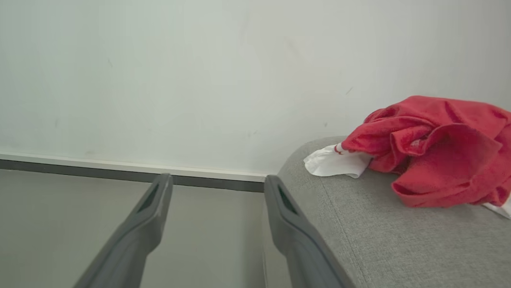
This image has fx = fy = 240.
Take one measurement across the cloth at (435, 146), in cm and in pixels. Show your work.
Actual span ≈ 10.1 cm
Edges: (435, 98), (435, 206)
Span in pixels = 206 - 98 = 108 px
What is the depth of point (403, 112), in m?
0.231
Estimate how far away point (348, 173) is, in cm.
27.7
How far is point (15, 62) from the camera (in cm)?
58.6
